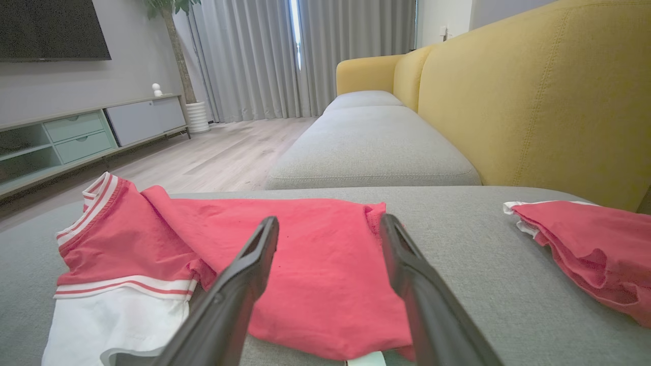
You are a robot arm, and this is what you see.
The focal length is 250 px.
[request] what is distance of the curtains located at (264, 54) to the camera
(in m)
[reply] 3.395 m
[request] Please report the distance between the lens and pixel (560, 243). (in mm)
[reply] 221 mm
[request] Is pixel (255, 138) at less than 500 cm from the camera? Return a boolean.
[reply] true
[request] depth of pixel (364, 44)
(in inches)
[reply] 124.5 in
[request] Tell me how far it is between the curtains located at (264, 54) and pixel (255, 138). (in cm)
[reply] 152.5 cm
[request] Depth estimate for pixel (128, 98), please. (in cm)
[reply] 246.1 cm
